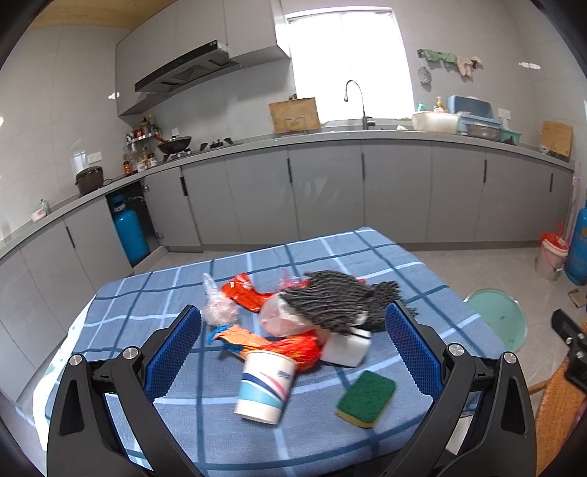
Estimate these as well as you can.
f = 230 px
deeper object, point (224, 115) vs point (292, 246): point (224, 115)
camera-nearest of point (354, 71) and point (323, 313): point (323, 313)
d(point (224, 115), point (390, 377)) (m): 2.118
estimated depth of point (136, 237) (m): 1.603
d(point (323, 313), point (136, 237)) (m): 1.902
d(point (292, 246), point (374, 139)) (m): 0.877
